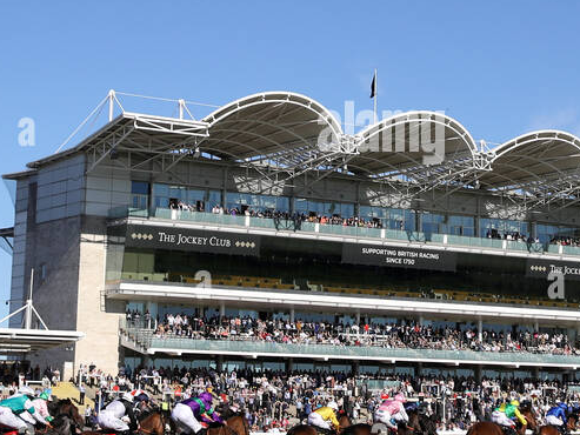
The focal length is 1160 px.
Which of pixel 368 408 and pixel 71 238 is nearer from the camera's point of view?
pixel 368 408

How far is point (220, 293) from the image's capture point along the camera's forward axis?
4834 centimetres

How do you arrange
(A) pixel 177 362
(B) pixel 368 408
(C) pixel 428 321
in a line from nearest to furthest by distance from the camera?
(B) pixel 368 408 → (A) pixel 177 362 → (C) pixel 428 321

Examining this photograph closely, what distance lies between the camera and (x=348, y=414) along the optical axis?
65.7ft

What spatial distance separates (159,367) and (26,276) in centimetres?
808

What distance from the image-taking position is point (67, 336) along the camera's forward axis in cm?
4509

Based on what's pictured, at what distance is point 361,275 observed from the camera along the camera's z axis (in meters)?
52.4

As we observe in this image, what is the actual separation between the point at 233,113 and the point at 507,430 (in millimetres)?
26415

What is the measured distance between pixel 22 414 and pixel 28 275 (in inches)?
1430

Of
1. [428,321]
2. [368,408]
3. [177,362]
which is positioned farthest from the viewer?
[428,321]

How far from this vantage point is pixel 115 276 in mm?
47077

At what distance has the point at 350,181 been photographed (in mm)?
53360

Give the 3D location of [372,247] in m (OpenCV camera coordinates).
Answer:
(3.67, 1.33, 51.39)

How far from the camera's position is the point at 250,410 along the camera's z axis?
39.2 metres

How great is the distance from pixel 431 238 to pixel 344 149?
26.8ft

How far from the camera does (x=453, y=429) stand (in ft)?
115

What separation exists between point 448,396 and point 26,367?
642 inches

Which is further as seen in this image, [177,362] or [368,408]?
[177,362]

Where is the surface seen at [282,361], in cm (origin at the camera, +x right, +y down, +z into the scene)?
(-27, 603, 4890)

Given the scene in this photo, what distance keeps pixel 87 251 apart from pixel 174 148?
17.5ft

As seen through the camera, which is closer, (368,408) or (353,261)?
(368,408)

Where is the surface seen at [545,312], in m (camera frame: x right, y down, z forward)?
(12.47, 4.64, 55.98)

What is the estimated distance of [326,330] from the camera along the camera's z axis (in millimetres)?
49917
